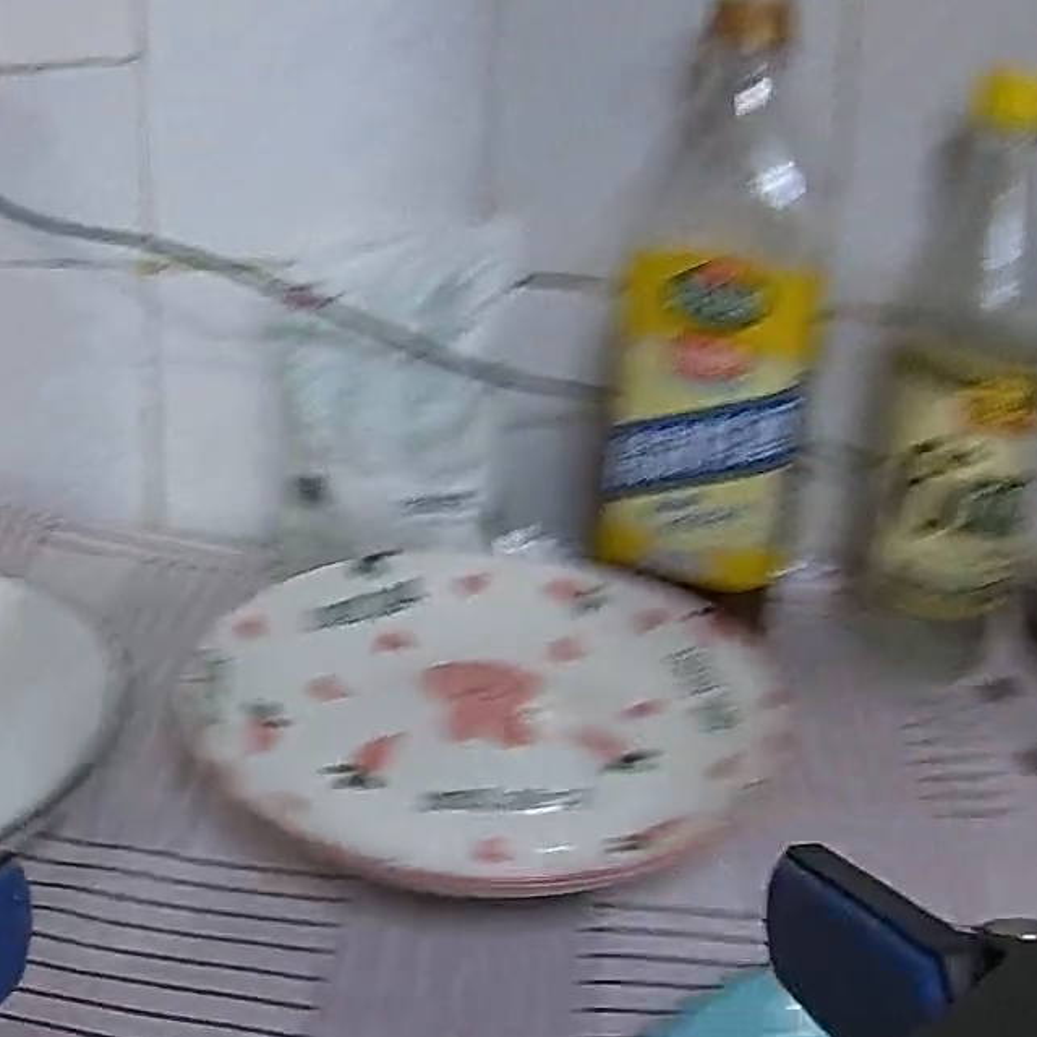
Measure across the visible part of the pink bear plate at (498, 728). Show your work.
True size ≈ 19.6 cm
Edge pixels: (175, 698), (787, 754)
Apparent size = √((787 - 175)² + (754 - 698)²) = 615 px
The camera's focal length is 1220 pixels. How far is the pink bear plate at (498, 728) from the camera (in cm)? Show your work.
Depth = focal length · true size / apparent size = 1220 · 19.6 / 615 = 38.9 cm
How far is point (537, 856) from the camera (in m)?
0.36
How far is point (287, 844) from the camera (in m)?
0.37
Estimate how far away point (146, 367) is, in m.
0.55
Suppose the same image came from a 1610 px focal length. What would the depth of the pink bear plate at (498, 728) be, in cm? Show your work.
Depth = focal length · true size / apparent size = 1610 · 19.6 / 615 = 51.3 cm
